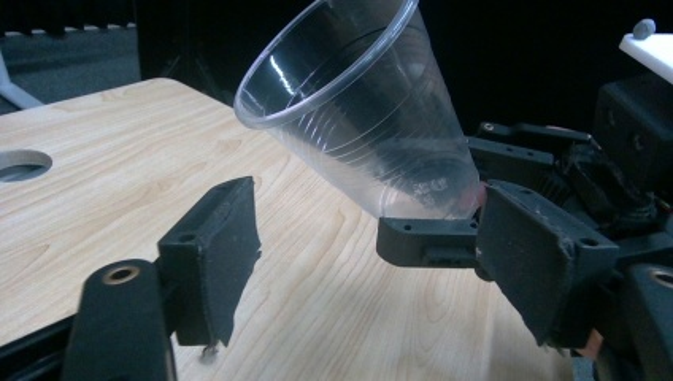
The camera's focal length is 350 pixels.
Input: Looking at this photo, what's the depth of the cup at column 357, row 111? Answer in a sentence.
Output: The estimated depth of the cup at column 357, row 111 from the camera is 9.6 cm.
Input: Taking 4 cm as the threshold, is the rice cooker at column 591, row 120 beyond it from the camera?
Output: I don't see a rice cooker.
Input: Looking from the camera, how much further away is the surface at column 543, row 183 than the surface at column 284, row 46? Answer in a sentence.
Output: How much farther the surface at column 543, row 183 is than the surface at column 284, row 46 from the camera: 3.9 cm.
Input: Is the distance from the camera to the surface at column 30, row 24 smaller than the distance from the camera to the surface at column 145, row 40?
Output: nope
